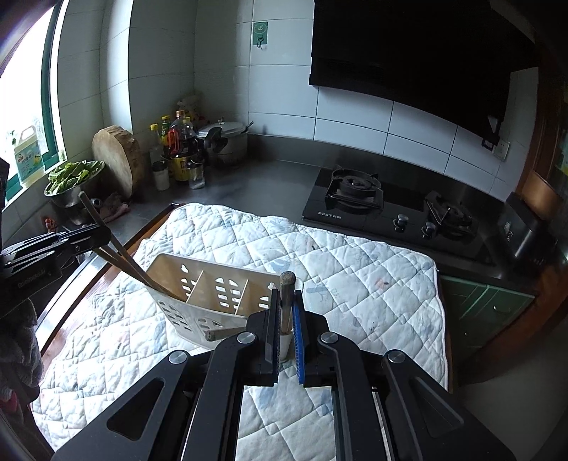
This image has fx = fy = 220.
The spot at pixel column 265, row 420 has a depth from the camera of 226 mm.
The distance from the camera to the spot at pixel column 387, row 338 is 329 mm.
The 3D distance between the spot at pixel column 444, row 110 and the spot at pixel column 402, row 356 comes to 987 mm.
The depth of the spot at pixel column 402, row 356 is 65 mm.
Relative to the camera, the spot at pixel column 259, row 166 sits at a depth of 930 mm.
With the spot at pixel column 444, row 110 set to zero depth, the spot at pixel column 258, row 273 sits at -327 mm.
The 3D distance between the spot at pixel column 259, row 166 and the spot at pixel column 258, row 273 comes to 774 mm.
